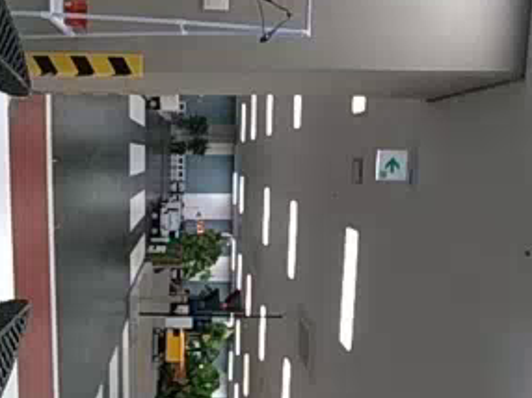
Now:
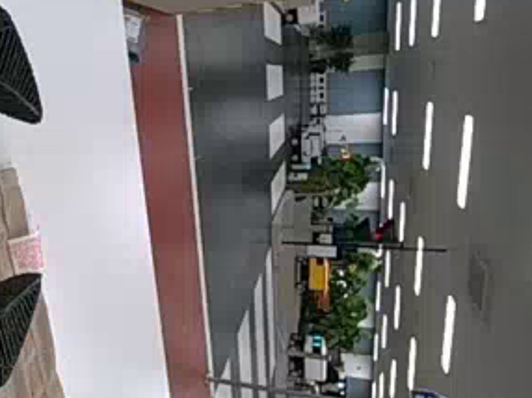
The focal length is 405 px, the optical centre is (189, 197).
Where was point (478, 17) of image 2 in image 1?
[296, 125]
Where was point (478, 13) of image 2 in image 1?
[296, 123]
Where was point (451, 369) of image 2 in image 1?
out of view
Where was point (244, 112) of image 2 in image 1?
[106, 185]
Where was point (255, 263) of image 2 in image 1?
[111, 336]
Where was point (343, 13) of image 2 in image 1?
[200, 105]
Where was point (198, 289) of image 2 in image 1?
[49, 362]
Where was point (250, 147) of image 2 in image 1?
[110, 219]
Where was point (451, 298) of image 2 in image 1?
[286, 360]
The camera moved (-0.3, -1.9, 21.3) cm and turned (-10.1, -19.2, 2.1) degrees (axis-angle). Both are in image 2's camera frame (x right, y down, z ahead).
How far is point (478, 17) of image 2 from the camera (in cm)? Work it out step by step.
In image 1: (296, 125)
Lens distortion: small
Corrected for the turn = (296, 125) rotated by (10.1, 19.2, -2.1) degrees = (469, 20)
Parallax in x = 469 − 478 = -9 px, too small to triangulate
Depth by eye ≈ 492.2 cm
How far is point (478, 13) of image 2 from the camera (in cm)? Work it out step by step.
In image 1: (296, 123)
Lens distortion: small
Corrected for the turn = (296, 123) rotated by (10.1, 19.2, -2.1) degrees = (469, 18)
Parallax in x = 469 − 478 = -9 px, too small to triangulate
Depth by eye ≈ 491.5 cm
